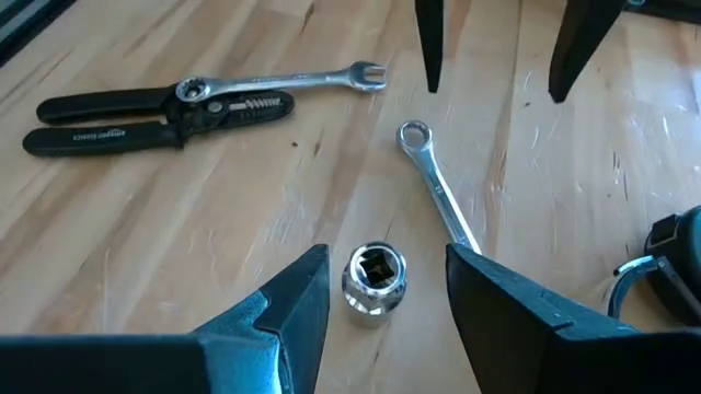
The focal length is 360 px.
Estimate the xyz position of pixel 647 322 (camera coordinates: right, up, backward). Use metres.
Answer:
(0.149, -0.064, -0.181)

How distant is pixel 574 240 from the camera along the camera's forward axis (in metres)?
0.202

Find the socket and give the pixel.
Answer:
(375,280)

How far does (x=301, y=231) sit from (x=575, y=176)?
6.85 inches

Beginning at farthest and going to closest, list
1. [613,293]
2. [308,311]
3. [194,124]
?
1. [194,124]
2. [613,293]
3. [308,311]

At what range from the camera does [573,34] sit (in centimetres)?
13.5

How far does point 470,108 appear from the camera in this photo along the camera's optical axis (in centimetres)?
24.8

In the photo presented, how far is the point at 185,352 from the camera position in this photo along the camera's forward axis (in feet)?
0.114

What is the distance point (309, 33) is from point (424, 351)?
0.244 meters

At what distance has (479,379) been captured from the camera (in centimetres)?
8.4

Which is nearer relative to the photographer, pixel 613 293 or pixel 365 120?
pixel 613 293

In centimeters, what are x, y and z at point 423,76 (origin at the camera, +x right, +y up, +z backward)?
(4.8, 9.1, -26.2)

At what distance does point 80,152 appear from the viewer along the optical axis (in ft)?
0.708

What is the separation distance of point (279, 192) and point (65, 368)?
0.179 meters

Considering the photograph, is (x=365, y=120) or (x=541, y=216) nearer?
(x=541, y=216)

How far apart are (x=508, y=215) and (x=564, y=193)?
0.135 feet

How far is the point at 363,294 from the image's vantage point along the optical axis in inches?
5.19

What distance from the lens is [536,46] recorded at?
0.923 feet
